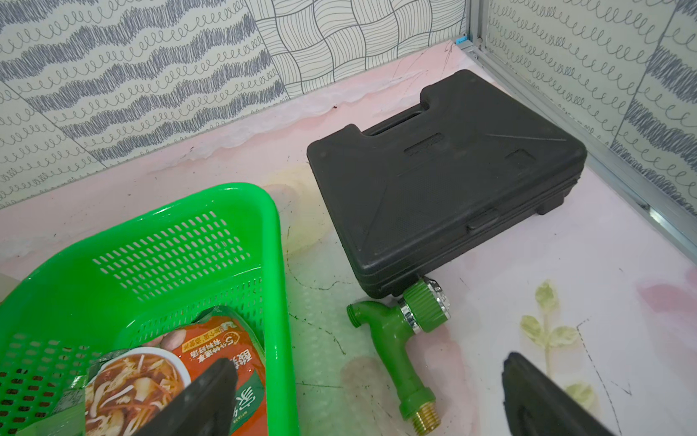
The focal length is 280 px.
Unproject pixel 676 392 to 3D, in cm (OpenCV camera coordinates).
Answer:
(22.3, 11.1, 18.2)

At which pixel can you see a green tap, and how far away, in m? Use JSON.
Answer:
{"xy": [398, 346], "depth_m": 0.229}

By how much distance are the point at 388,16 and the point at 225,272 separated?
0.495 metres

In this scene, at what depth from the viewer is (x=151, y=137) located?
0.598 meters

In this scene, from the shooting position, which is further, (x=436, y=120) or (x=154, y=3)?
(x=154, y=3)

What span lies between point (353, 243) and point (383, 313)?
2.42 inches

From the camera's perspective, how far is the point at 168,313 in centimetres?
33.9

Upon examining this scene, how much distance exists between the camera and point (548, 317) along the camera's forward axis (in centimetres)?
22.8

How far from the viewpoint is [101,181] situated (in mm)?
569

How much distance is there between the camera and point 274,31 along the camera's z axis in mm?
499

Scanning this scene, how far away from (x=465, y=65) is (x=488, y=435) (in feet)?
1.561

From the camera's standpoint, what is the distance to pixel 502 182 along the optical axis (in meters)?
0.236

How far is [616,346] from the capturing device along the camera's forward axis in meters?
0.204

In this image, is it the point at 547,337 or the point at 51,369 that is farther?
the point at 51,369

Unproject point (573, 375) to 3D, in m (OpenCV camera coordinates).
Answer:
(0.167, 0.109, 0.203)

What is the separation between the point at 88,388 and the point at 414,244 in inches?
11.25

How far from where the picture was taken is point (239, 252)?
12.90 inches

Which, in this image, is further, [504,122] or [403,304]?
[504,122]
